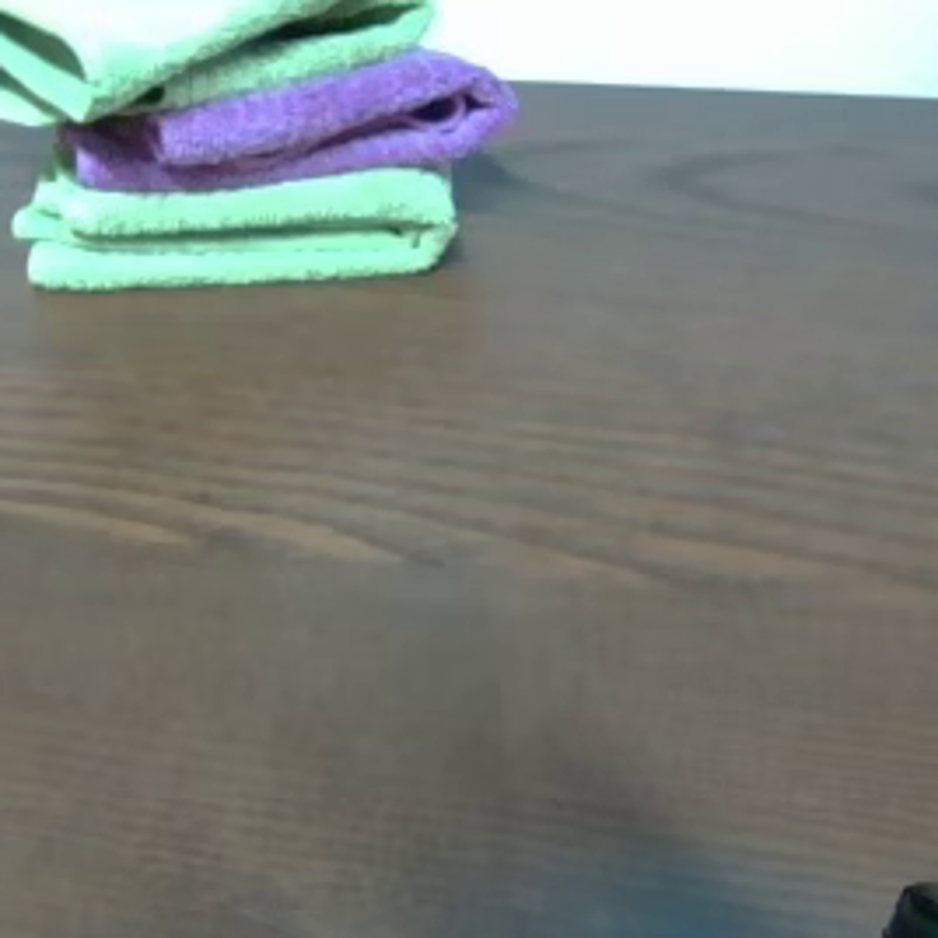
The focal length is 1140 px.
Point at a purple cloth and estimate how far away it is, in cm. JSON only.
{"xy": [407, 110], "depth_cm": 41.2}
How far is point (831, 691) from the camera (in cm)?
28.4
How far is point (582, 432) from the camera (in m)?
0.361
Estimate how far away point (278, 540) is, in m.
0.330
